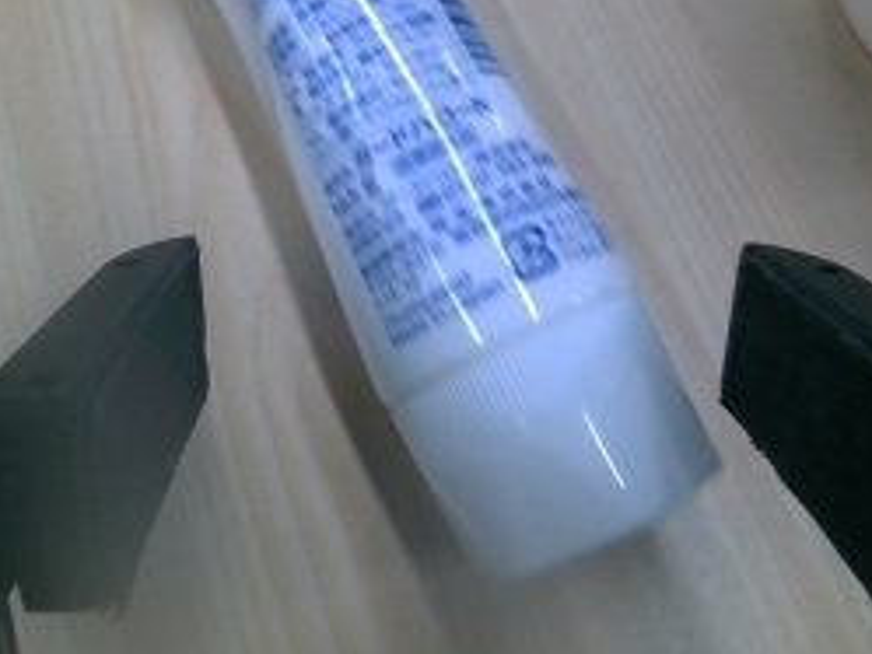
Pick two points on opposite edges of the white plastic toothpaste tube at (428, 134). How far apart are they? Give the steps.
Physical size ≈ 3.2 cm
Endpoints: (306, 202), (512, 89)
Size in pixels = √((512 - 306)² + (202 - 89)²) = 235 px
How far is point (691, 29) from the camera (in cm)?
14.9
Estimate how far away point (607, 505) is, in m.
0.087
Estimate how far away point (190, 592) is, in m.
0.119
